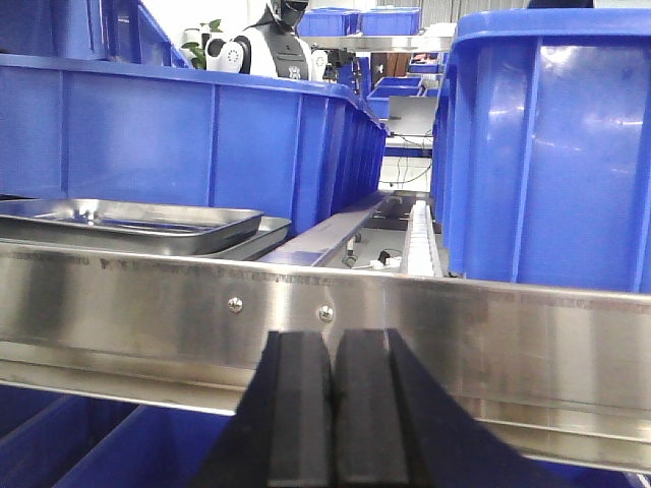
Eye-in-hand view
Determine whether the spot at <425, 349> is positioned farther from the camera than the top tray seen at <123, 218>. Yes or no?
no

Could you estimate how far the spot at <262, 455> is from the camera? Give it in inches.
Roughly 2.9 in.

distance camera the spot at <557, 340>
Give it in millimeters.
That's 272 mm.

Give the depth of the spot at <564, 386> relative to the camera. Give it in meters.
Roughly 0.275 m.

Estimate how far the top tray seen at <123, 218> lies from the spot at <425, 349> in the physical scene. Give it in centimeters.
It's about 40.9 cm.

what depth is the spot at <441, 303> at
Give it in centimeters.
About 27.9 cm from the camera.

